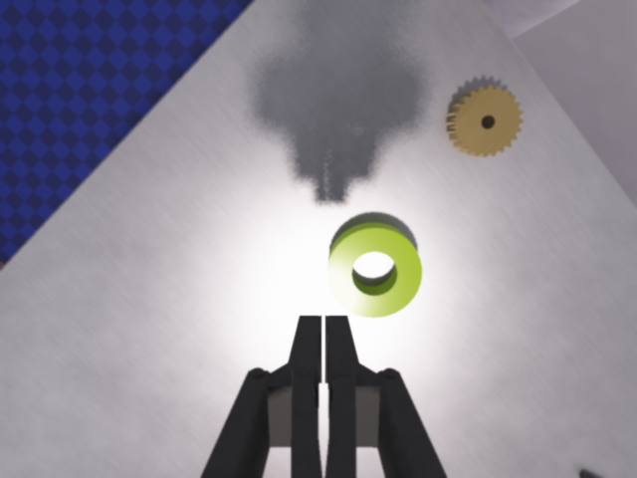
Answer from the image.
1. Give me the side offset to the gear, measured from the fingertips. [cm]
Close to 10.8 cm to the right.
2. From the wrist cam's point of view, where is the spot at pixel (543, 183) relative to the gripper's aim, horizontally and vertically? [cm]
Slide 15.3 cm to the right and 5.3 cm up.
3. How should I move — left/right, up/down — so the gripper aims at the spot at pixel (320, 438)? [cm]
Move 0.1 cm to the left and 16.0 cm down.
